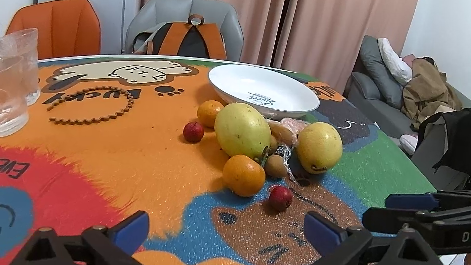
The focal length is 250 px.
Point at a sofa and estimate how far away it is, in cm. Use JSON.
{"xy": [395, 89], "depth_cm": 173.3}
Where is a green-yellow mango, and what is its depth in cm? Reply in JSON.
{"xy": [242, 130], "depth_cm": 26.4}
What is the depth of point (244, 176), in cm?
23.3
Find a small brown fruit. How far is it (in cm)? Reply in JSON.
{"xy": [275, 165], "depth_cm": 27.6}
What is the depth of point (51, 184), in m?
0.210
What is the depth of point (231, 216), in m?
0.232
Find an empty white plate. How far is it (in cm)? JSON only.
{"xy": [262, 89], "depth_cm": 48.8}
